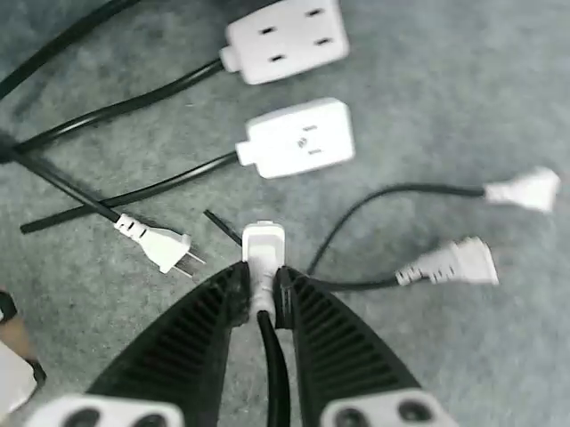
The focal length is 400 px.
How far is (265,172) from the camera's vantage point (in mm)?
197

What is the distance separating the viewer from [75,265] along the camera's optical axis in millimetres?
224

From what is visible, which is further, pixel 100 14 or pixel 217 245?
pixel 217 245

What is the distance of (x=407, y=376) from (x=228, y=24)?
17.3cm

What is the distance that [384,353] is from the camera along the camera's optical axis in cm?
9.0

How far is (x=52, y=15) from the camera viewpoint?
0.595ft

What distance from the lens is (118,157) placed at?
0.676 ft

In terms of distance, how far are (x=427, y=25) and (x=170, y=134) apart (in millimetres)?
141

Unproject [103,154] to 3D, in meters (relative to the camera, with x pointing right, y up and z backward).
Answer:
(-0.096, 0.030, -0.205)

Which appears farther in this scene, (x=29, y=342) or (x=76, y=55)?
(x=29, y=342)

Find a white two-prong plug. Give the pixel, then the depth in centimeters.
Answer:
[264, 241], 14.1 centimeters

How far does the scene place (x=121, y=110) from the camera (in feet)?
0.63

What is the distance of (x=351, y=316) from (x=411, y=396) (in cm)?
3.0

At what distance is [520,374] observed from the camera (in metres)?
0.29

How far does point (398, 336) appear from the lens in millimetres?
267

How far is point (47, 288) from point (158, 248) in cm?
7.0

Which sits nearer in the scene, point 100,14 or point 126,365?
point 126,365

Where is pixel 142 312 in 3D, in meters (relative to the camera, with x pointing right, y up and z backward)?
(-0.089, -0.059, -0.239)
